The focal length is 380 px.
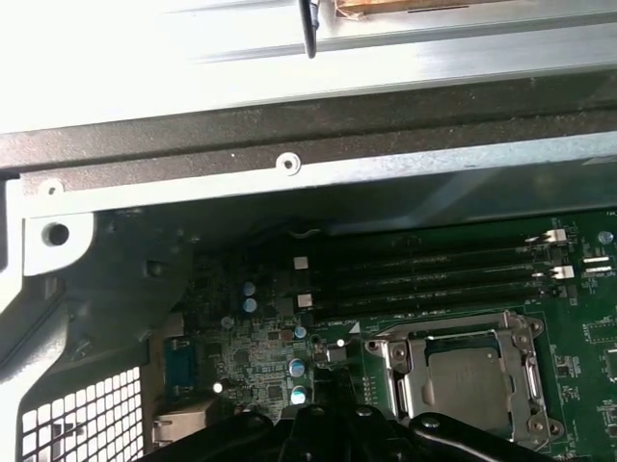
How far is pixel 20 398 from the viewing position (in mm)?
88

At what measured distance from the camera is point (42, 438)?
115 mm

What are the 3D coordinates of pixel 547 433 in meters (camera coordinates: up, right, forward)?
(-0.107, 0.128, 0.203)

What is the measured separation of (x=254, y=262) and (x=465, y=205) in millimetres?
119

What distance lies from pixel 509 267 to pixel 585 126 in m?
0.16

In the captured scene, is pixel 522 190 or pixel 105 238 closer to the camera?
pixel 105 238

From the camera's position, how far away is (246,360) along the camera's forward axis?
0.22 meters

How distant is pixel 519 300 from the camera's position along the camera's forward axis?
218 mm

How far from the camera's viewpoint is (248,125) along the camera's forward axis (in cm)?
7.9

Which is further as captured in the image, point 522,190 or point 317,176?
point 522,190

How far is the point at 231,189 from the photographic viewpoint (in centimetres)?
7.9

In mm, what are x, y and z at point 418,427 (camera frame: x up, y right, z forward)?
(-52, 30, 102)

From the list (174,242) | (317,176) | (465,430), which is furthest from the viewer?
(174,242)

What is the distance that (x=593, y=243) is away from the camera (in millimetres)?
225

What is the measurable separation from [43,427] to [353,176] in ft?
0.40

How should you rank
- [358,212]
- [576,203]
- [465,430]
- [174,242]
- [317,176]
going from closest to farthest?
1. [317,176]
2. [465,430]
3. [174,242]
4. [358,212]
5. [576,203]

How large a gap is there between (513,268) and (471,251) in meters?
0.03

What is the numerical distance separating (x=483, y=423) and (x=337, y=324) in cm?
9.3

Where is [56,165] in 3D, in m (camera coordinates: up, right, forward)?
(0.015, -0.053, 0.079)

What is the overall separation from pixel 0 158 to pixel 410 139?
8.6 cm

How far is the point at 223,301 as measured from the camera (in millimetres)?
222

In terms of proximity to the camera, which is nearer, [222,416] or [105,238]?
[105,238]

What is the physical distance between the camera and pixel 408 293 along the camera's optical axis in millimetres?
220
